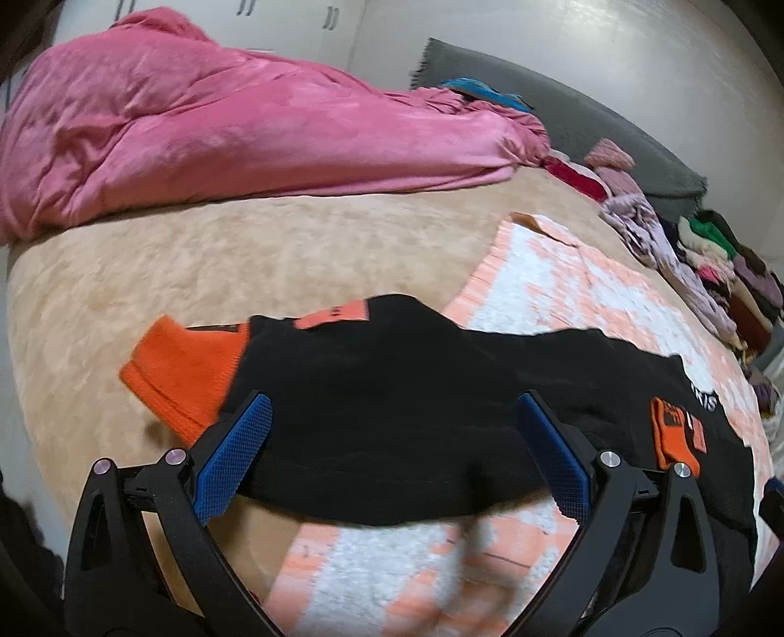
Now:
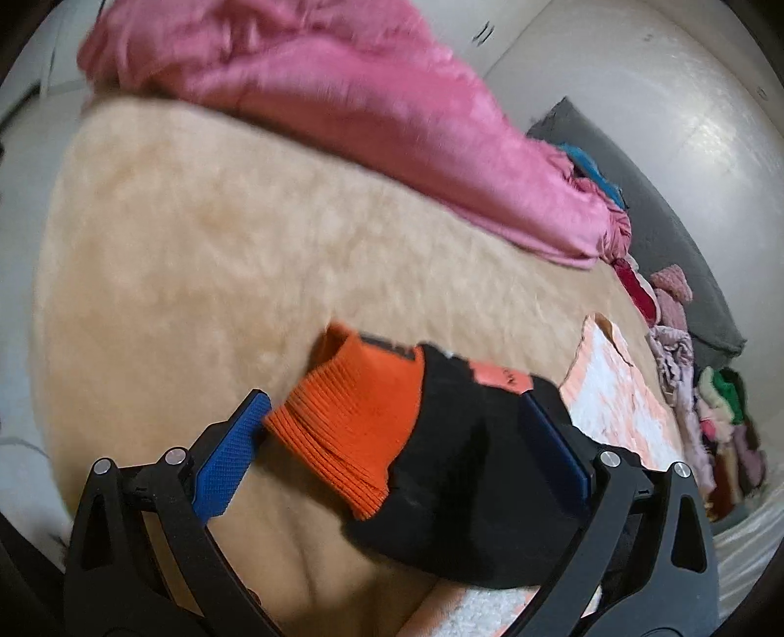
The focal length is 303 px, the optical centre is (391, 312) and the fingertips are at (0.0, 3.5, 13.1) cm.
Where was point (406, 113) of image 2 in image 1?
[223, 139]
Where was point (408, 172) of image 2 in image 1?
[252, 183]
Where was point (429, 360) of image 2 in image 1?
[252, 326]
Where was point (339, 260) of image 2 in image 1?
[189, 285]
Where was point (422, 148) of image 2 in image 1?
[252, 159]
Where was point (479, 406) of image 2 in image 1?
[297, 346]
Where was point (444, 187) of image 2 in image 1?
[290, 178]
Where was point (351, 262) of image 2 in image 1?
[198, 281]
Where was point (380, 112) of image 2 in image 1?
[202, 150]
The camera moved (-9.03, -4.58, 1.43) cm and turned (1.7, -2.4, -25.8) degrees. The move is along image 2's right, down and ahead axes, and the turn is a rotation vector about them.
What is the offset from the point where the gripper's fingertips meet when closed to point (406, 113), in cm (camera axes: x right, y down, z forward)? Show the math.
Match in image 1: (223, 139)
Lens distortion: too large to triangulate
Depth ≈ 25.1 cm
Right of the camera ≈ 1.5 cm
Down from the camera ≈ -19.5 cm
Offset = (right, down, depth) − fingertips = (1.5, -19.5, 25.1) − (0.0, 3.5, 13.1) = (1.5, -23.0, 12.0) cm
If I closed now, would that point be between the fingertips? no
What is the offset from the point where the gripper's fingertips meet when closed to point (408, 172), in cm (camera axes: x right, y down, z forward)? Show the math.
Match in image 1: (252, 183)
Lens distortion: too large to triangulate
Depth ≈ 30.2 cm
Right of the camera ≈ 1.8 cm
Down from the camera ≈ -15.1 cm
Offset = (right, down, depth) − fingertips = (1.8, -15.1, 30.2) − (0.0, 3.5, 13.1) = (1.8, -18.6, 17.1) cm
If I closed now, would that point be between the fingertips? no
